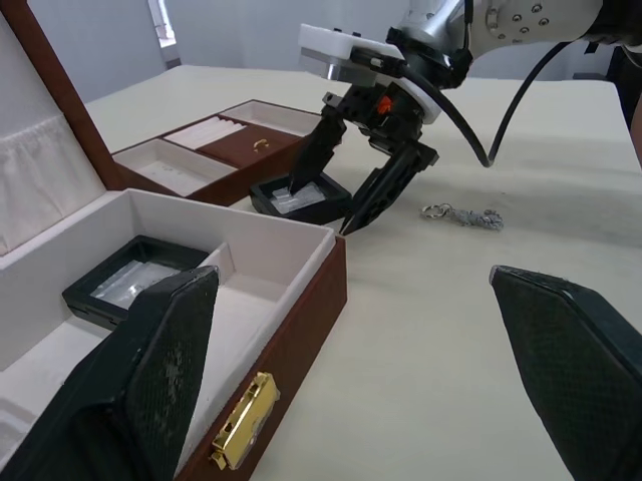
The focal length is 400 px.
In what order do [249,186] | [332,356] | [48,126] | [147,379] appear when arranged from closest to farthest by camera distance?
1. [147,379]
2. [332,356]
3. [48,126]
4. [249,186]

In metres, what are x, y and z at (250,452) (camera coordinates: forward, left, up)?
(0.171, 0.031, -0.093)

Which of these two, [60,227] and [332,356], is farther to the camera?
[60,227]

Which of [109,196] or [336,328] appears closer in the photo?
[336,328]

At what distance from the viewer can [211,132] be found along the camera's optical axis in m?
0.45

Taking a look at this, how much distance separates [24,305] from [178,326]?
221mm

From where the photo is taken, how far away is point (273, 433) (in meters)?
0.19

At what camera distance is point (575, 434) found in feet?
0.23

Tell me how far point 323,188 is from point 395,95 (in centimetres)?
11.5

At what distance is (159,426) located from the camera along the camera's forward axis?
2.57 inches

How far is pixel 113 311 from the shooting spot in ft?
0.79

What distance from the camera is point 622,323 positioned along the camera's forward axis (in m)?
0.07

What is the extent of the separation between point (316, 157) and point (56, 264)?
0.20 m

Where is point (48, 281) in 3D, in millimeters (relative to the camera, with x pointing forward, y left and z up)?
(246, 171, -26)

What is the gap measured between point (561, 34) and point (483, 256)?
0.507 feet

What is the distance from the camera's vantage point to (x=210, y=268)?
97 millimetres

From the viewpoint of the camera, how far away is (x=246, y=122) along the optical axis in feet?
1.50

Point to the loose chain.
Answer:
(463, 215)
